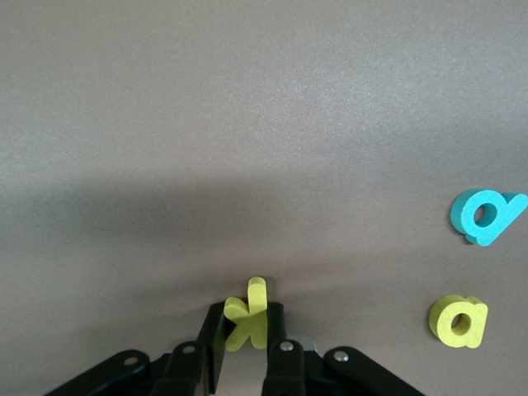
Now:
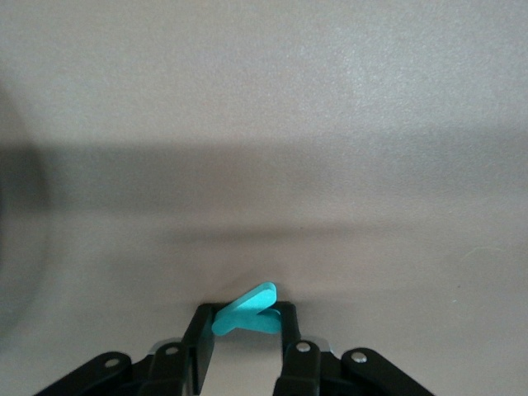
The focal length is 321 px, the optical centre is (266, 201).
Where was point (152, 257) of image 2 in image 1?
[36, 363]
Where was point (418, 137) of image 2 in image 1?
[266, 222]
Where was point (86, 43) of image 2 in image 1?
out of view
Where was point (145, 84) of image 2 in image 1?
[5, 211]
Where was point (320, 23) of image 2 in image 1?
[152, 138]
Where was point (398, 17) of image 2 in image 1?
[222, 122]
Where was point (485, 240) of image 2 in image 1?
[356, 306]
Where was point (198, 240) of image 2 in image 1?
[77, 341]
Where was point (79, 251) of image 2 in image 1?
out of view
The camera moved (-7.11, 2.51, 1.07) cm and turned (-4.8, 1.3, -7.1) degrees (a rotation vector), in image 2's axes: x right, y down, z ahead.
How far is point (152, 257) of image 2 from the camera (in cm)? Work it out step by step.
Match in image 1: (36, 363)
Lens distortion: small
Without the rotation = (36, 363) rotated by (4.8, -1.3, 7.1) degrees = (17, 304)
Disparity in x = 17 - 152 = -135 px
Pixels from centre = 17 - 266 = -249 px
Depth = (focal length · move right - pixels from centre · move ahead) / disparity = (321 · (-7.11) - (-249) · 1.07) / (-135) = (-2282.31 - (-266.43)) / (-135) = -2015.88 / (-135) = 14.9 cm
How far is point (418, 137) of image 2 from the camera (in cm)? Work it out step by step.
Match in image 1: (266, 222)
Lens distortion: small
Without the rotation = (266, 222) rotated by (4.8, -1.3, 7.1) degrees = (258, 195)
Disparity in x = 258 - 418 = -160 px
Pixels from centre = 258 - 266 = -8 px
Depth = (focal length · move right - pixels from centre · move ahead) / disparity = (321 · (-7.11) - (-8) · 1.07) / (-160) = (-2282.31 - (-8.56)) / (-160) = -2273.75 / (-160) = 14.2 cm
